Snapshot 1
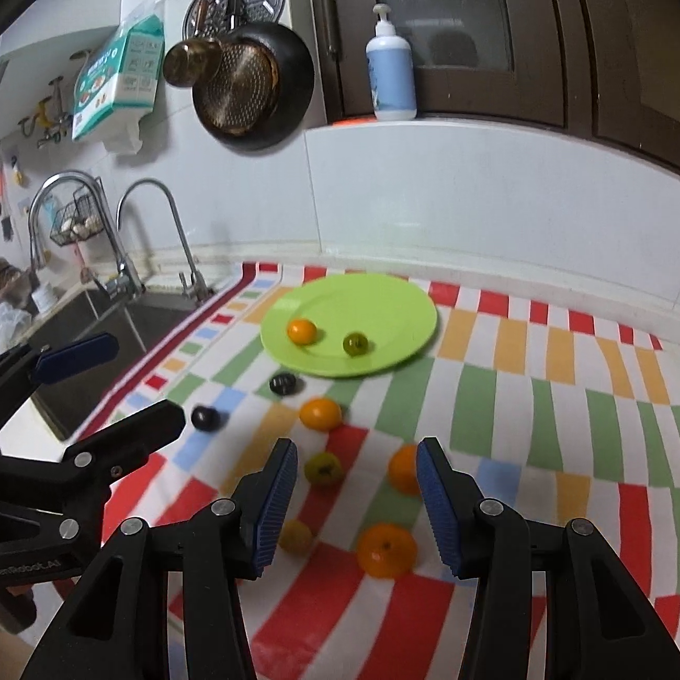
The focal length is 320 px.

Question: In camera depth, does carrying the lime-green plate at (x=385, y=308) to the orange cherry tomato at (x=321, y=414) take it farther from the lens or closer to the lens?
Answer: closer

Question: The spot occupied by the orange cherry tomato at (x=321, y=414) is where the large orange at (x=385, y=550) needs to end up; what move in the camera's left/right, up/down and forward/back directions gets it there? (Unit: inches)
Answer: 1.9in left / 2.8in up / 4.0in forward

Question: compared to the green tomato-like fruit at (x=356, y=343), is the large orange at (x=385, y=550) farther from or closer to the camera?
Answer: closer

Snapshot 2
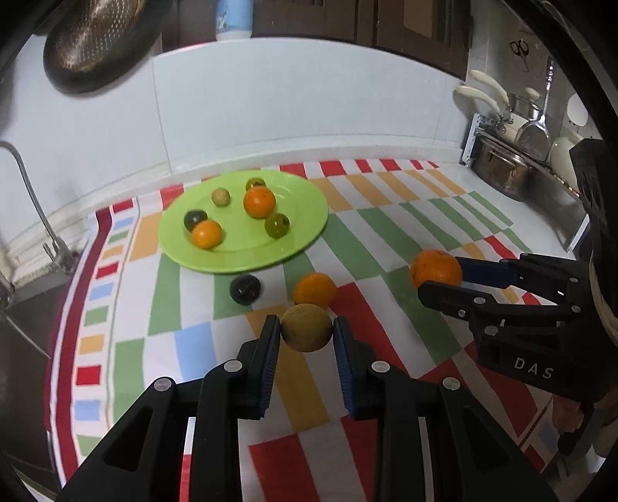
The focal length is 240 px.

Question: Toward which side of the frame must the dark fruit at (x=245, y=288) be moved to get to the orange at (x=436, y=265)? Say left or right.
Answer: right

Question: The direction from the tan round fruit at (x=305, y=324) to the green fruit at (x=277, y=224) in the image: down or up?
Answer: up

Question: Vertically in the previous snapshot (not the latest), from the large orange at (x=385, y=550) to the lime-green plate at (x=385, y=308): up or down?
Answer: up

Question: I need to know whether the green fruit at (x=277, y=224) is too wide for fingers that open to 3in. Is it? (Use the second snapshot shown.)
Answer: no

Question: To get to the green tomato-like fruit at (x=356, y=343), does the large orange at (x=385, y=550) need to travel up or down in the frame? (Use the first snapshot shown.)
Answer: up

